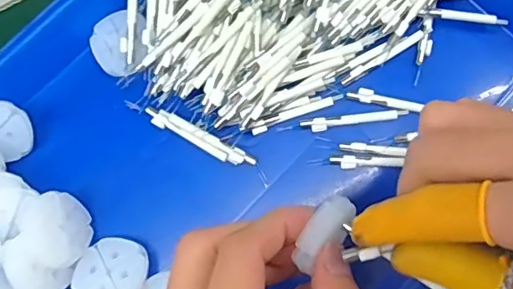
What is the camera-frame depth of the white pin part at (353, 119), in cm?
28.4
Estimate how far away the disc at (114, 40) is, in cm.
29.0
